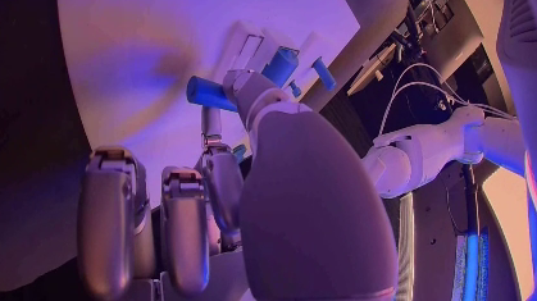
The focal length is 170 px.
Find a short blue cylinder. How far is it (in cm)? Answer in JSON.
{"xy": [283, 63], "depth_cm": 14.6}
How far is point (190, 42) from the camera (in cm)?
10.4
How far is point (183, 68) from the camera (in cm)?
11.7
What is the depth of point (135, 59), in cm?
8.5
